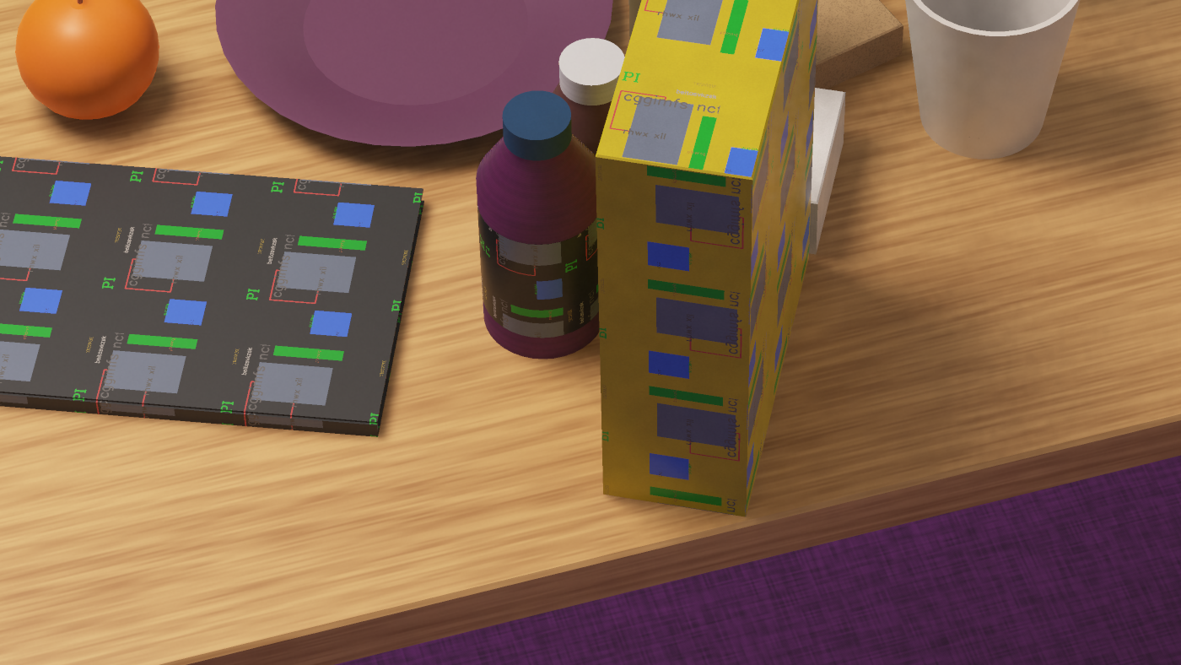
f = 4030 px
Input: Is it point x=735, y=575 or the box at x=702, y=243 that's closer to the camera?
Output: The box at x=702, y=243
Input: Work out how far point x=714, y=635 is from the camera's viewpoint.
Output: 290 centimeters
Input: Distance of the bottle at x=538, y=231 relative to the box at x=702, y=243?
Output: 14 centimeters
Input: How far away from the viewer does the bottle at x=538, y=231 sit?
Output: 177 centimeters
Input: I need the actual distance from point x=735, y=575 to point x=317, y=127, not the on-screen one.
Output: 109 centimeters
